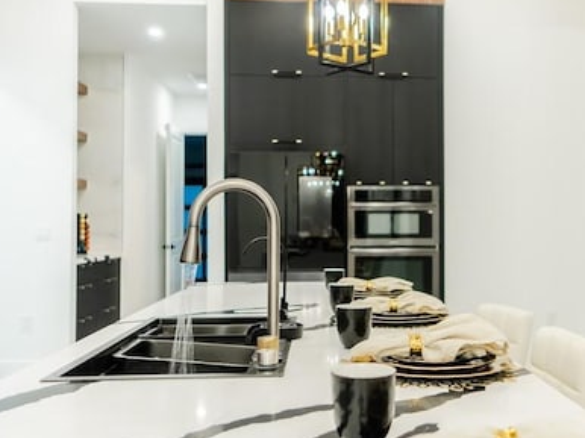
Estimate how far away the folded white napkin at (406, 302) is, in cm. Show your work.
Edge pixels: (353, 301), (444, 303)
Actual span ≈ 25.7 cm
Span in the image = sqrt((444 - 353)^2 + (303 - 301)^2) = 91 px
Focal length ≈ 650 px
Distance from the camera = focal length * actual span / span in the image = 650 * 25.7 / 91 = 183.6 cm
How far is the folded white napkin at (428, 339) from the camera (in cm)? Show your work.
Edge pixels: (346, 354), (507, 338)
Actual span ≈ 30.0 cm
Span in the image = sqrt((507 - 346)^2 + (354 - 338)^2) = 162 px
Distance from the camera = focal length * actual span / span in the image = 650 * 30.0 / 162 = 120.4 cm
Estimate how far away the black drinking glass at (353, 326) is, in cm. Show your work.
Edge pixels: (351, 303), (351, 349)
Actual span ≈ 9.9 cm
Span in the image = 349 - 303 = 46 px
Distance from the camera = focal length * actual span / span in the image = 650 * 9.9 / 46 = 139.9 cm
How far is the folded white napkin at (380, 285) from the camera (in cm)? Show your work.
Edge pixels: (337, 283), (412, 282)
Actual span ≈ 26.8 cm
Span in the image = sqrt((412 - 337)^2 + (283 - 282)^2) = 75 px
Distance from the camera = focal length * actual span / span in the image = 650 * 26.8 / 75 = 232.3 cm
